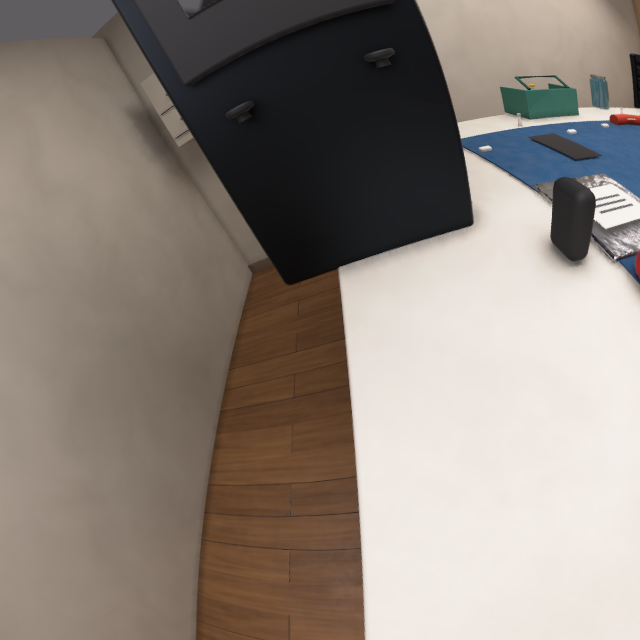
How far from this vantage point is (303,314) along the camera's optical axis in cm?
172.8

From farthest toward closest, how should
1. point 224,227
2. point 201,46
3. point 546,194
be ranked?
point 224,227
point 546,194
point 201,46

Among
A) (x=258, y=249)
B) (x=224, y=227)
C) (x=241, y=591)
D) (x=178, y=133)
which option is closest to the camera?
(x=241, y=591)

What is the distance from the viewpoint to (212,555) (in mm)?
903

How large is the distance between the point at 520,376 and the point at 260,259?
218.8 cm

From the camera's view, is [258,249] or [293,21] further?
[258,249]

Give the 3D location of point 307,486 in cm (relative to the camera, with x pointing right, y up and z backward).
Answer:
(-4.9, -65.8, -101.6)

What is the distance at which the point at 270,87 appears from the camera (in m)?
0.33

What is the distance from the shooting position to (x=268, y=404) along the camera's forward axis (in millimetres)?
1375

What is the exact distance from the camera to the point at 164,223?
1.42 m

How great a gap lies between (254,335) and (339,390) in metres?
0.75

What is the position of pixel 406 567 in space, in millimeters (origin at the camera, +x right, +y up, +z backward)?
(85, -243, -203)

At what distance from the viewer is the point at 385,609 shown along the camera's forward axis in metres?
0.18

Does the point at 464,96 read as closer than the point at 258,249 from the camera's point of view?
Yes

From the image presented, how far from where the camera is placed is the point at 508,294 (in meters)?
0.37

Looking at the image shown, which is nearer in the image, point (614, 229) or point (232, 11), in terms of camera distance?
point (232, 11)

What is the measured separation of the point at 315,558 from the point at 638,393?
106.2 cm

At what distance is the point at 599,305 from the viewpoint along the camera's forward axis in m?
0.28

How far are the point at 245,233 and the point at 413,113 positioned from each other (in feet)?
6.28

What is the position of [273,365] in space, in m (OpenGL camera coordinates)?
(-0.252, -0.246, -1.543)

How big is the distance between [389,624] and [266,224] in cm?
60.3

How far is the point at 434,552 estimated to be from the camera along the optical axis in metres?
0.20

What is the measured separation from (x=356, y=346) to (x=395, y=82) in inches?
16.29
